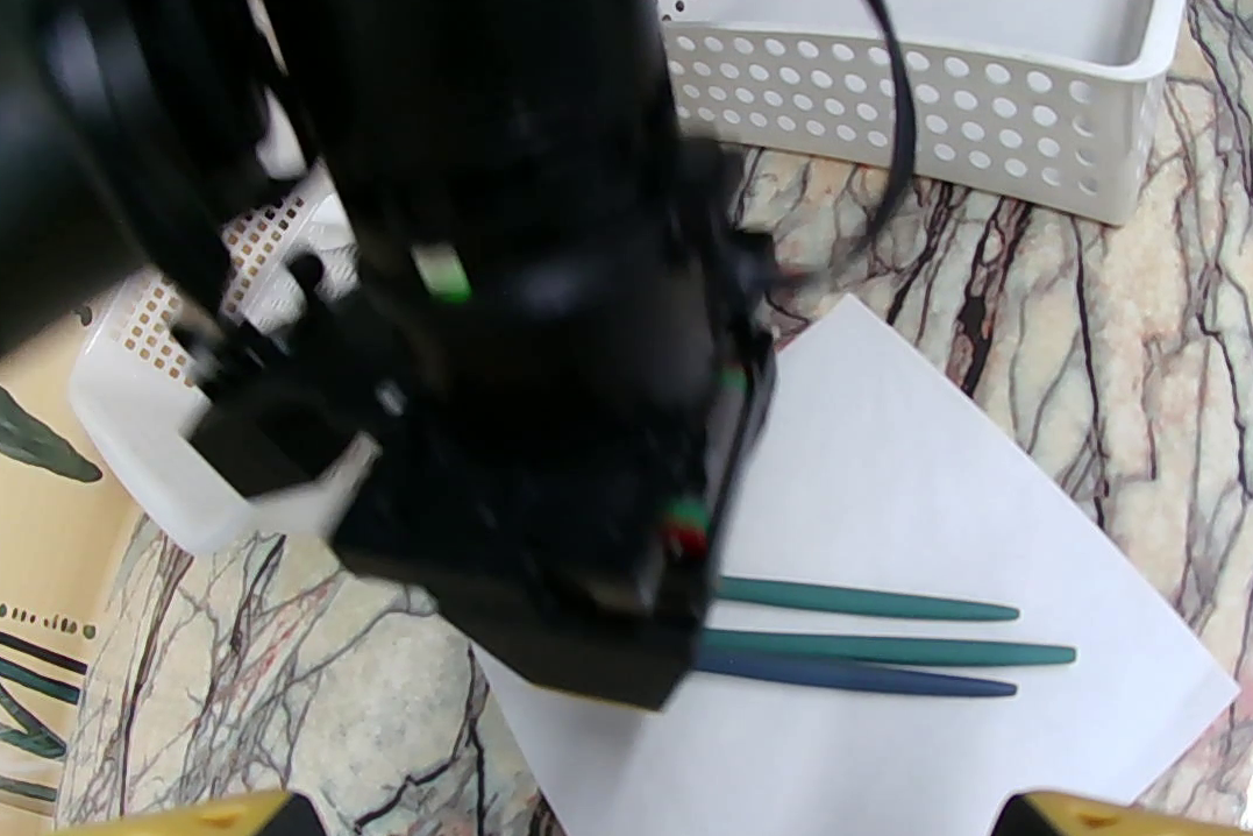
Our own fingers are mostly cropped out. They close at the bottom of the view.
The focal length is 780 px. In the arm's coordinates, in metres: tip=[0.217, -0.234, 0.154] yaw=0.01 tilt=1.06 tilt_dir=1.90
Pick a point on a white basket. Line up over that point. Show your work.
White basket: at (983, 127)
Where the gripper would land: (863, 825)
Gap right in the image ~ 0.089 m
Gap up in the image ~ 0.212 m
Image right, in the arm's axes = (cos(yaw), sin(yaw)) = (cos(0.01), sin(0.01)) = (1.000, 0.010)
Image up, in the arm's axes = (-sin(yaw), cos(yaw)) = (-0.010, 1.000)
Move = gap right * image right + gap up * image up = 0.089 * (1.000, 0.010) + 0.212 * (-0.010, 1.000) = (0.087, 0.213) m
Goal = tip + move = (0.217, -0.234) + (0.087, 0.213) = (0.304, -0.021) m
Distance to move = sqrt(0.087**2 + 0.213**2) = 0.230 m
Lined up before moving (within 0.02 m)? 0.230 >= 0.02, so no
